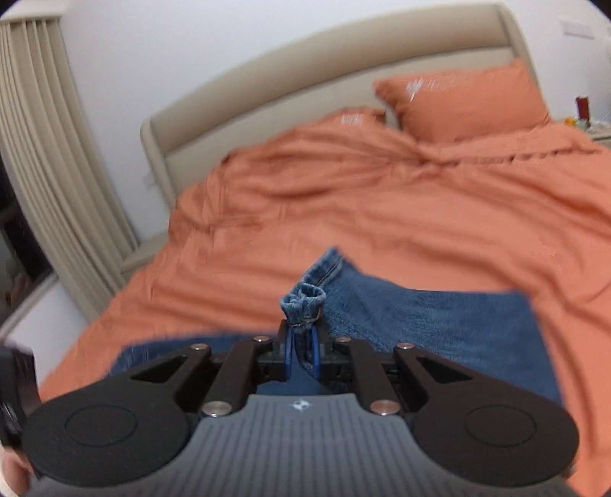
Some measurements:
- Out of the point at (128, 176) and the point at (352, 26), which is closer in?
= point at (352, 26)
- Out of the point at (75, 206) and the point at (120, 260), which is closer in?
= point at (75, 206)
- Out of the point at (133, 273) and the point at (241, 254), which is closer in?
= point at (241, 254)
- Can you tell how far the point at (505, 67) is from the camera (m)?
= 0.77
